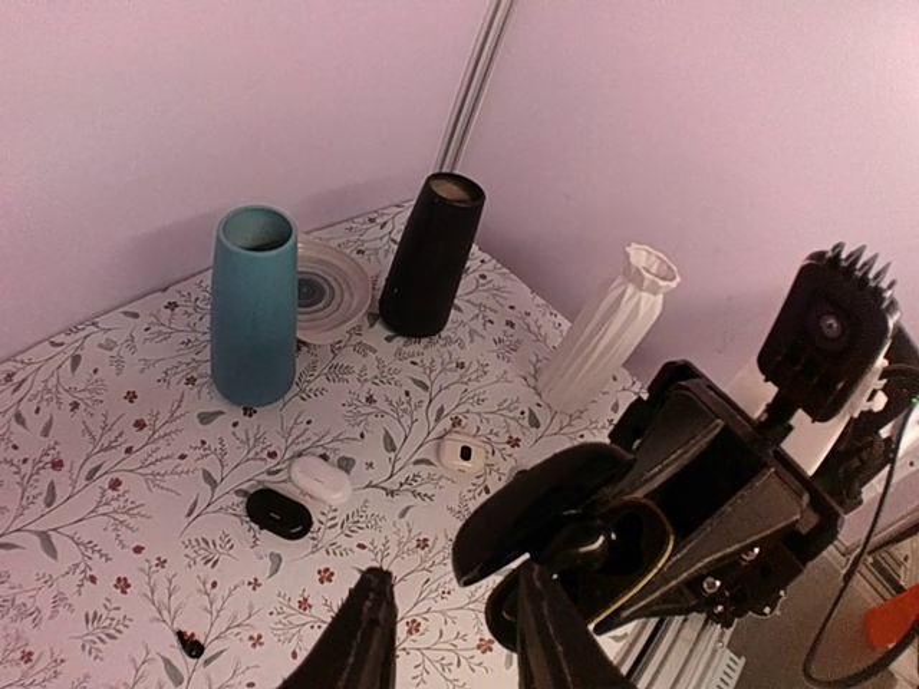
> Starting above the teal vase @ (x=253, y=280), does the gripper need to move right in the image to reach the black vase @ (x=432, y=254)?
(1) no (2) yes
(2) yes
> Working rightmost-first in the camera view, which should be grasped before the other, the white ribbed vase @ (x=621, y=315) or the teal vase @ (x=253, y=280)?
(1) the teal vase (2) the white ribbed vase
(2) the white ribbed vase
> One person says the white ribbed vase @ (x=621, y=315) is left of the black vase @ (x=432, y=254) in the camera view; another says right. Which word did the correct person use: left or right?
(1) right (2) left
(1) right
